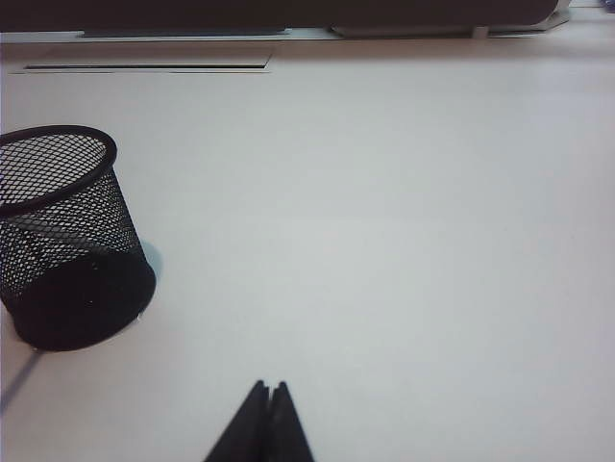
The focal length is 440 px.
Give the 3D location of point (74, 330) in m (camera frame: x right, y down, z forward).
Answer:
(-0.135, 0.057, 0.248)

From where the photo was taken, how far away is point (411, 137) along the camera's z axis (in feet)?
1.448

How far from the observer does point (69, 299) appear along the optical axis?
249 mm

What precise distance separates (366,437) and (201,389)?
8.7 cm

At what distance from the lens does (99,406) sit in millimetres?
222

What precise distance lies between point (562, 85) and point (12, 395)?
0.612 metres

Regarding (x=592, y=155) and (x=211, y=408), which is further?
(x=592, y=155)

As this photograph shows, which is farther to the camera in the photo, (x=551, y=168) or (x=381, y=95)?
(x=381, y=95)

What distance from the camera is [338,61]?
635 millimetres

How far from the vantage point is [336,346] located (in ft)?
0.805

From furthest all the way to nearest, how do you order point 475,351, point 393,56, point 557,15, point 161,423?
point 557,15 > point 393,56 > point 475,351 > point 161,423

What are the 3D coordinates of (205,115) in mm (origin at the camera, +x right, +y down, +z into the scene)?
(-124, -132, 505)

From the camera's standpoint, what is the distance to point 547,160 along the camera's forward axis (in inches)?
15.57

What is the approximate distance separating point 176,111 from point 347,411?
417 millimetres

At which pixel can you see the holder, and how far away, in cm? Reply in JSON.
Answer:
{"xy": [62, 242], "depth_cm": 23.2}

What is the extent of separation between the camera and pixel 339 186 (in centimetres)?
37.6

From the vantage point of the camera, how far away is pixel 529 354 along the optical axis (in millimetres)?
237

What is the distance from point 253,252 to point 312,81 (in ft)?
1.118
